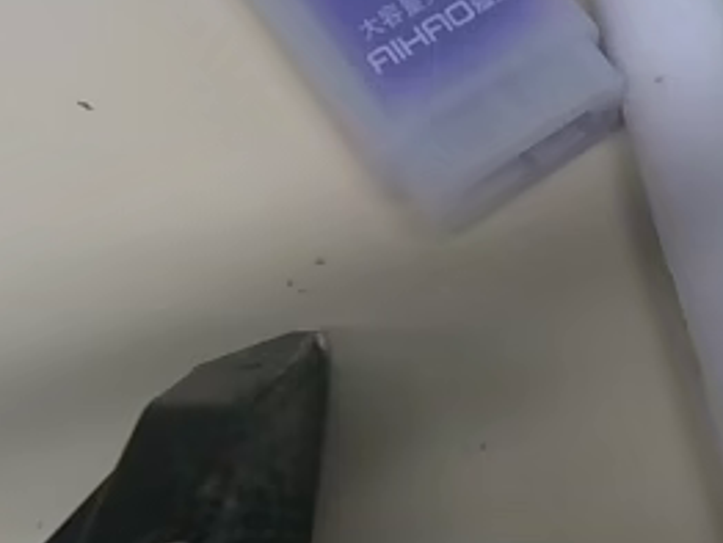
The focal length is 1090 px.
[request] Estimate the camera's range to pixel <456, 268>.
[reply] about 10.9 centimeters
[request] In this photo, does pixel <561, 100> lie less than 20 centimeters from the point the shot was taken from? (Y/N)
[reply] Y
[request] Please give distance of pixel <307, 274> from pixel <561, 100>.
[reply] about 3.1 centimeters
[request] Pixel <622, 412> is how far from pixel <233, 26>?
[reply] about 5.9 centimeters
